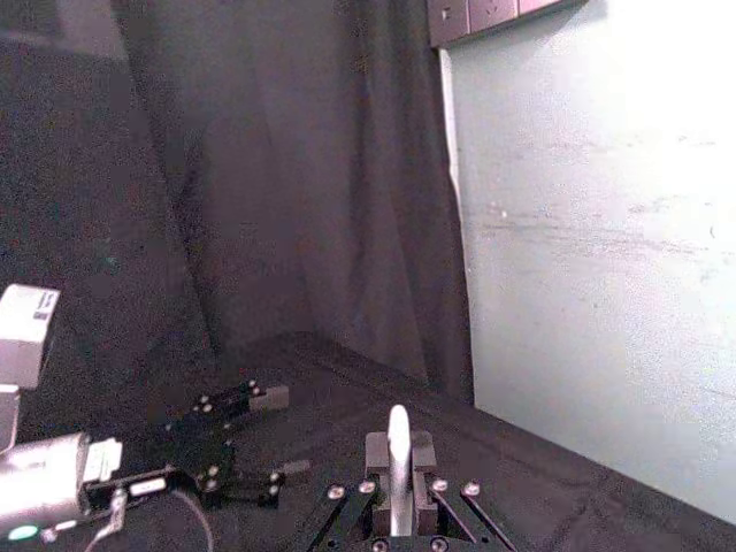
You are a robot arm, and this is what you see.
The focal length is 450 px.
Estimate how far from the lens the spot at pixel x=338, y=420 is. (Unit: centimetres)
55.9 centimeters
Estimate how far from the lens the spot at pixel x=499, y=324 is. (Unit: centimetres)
87.8 centimeters
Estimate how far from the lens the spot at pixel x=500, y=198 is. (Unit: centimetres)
80.2 centimeters
